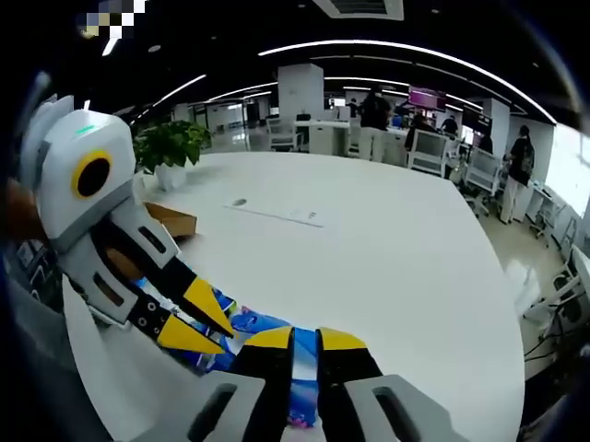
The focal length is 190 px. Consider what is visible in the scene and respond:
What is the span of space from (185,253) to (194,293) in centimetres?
29.5

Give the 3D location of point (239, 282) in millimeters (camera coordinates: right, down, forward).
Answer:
(-104, 73, 296)

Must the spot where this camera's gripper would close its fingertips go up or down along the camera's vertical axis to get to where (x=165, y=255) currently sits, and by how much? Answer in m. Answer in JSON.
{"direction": "up", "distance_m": 0.043}

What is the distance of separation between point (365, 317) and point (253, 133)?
18.036 ft

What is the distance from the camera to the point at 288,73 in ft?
12.962

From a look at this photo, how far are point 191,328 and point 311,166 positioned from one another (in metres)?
0.772

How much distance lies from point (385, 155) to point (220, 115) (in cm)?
504.9

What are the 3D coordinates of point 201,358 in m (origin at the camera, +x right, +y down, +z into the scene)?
(-0.113, 0.135, 0.164)

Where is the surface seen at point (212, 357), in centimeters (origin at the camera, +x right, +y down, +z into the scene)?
(-9.8, 13.0, 16.4)

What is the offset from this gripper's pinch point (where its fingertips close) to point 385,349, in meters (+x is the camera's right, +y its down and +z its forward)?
(0.090, 0.084, 0.070)

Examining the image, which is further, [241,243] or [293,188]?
[293,188]

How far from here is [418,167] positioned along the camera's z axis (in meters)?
2.022

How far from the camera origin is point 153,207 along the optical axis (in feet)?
1.491

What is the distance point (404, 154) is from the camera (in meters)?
2.345

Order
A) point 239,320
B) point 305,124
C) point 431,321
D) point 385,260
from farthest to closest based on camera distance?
point 305,124
point 385,260
point 431,321
point 239,320

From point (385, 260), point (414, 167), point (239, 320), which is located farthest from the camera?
point (414, 167)

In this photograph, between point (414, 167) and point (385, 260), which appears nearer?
point (385, 260)

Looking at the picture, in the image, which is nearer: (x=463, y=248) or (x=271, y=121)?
(x=463, y=248)

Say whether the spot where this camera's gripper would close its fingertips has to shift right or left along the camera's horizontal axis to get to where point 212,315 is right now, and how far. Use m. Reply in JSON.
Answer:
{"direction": "left", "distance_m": 0.073}

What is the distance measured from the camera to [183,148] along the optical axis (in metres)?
0.594

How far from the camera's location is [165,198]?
23.95 inches

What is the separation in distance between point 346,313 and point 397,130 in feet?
11.045

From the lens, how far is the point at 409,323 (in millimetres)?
222

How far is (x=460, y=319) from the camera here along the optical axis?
8.22 inches

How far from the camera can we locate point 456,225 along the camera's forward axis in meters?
0.412

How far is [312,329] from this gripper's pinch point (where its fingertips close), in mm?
121

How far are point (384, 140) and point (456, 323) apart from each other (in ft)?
8.792
